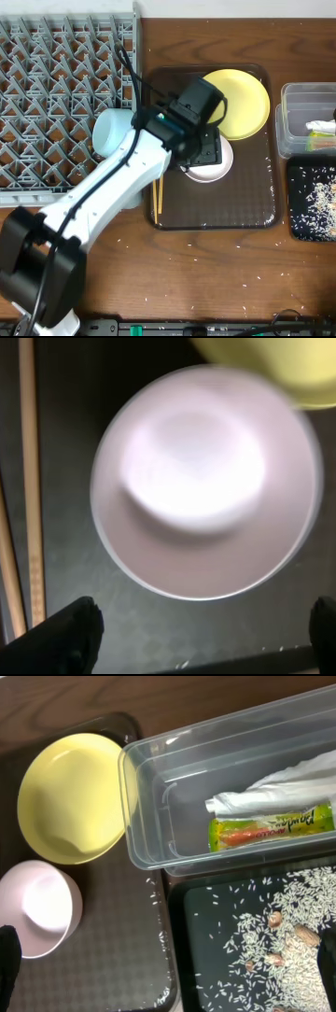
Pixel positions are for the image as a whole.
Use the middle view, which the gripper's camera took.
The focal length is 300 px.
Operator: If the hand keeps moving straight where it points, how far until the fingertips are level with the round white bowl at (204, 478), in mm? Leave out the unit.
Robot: 112
